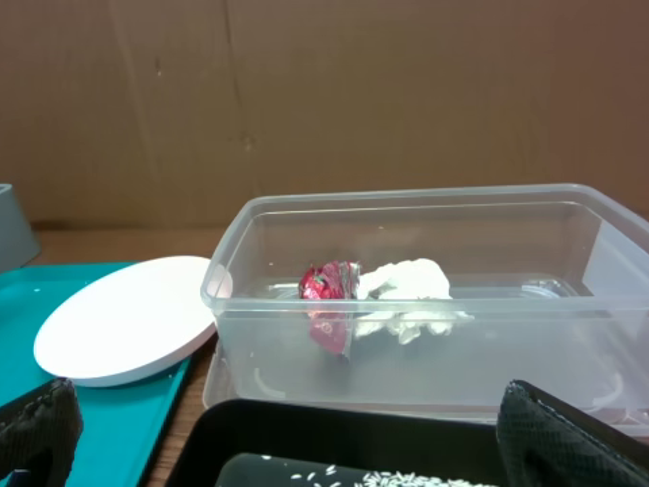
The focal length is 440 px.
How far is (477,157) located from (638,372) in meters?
0.35

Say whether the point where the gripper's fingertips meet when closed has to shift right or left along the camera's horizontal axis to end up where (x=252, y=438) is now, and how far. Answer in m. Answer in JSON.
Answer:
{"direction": "left", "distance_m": 0.039}

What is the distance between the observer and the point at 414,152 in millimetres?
581

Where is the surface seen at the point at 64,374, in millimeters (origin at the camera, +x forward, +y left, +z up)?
(339, 212, -106)

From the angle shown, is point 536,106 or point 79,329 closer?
point 79,329

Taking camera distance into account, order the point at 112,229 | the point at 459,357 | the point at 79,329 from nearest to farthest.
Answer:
the point at 459,357 < the point at 79,329 < the point at 112,229

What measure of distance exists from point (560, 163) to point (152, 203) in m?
0.56

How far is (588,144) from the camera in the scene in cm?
56.4

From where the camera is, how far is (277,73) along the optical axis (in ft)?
1.79

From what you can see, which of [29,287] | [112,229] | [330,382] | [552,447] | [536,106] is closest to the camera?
[552,447]

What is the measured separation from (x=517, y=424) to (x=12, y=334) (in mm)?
491

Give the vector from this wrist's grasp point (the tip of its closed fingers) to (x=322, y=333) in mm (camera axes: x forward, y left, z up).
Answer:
(188, -7, -23)

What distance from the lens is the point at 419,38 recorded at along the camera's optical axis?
51.9cm

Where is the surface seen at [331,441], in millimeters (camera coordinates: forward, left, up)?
(274, -4, -123)

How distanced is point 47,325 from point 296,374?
0.836 feet

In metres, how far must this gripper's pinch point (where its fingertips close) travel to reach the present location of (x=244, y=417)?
0.20

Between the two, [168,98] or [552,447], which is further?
[168,98]

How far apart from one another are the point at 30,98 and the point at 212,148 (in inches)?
10.63

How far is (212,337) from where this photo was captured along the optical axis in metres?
0.40

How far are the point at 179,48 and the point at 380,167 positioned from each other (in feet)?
0.99

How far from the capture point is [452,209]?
42.6 centimetres

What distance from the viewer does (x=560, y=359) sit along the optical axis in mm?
281

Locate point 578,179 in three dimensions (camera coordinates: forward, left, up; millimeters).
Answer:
(585, -321, 82)

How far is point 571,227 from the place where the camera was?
16.22 inches

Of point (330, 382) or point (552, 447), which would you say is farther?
point (330, 382)

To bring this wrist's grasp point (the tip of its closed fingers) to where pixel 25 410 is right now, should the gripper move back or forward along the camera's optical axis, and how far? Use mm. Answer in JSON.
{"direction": "back", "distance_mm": 22}

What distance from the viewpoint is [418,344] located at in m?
0.28
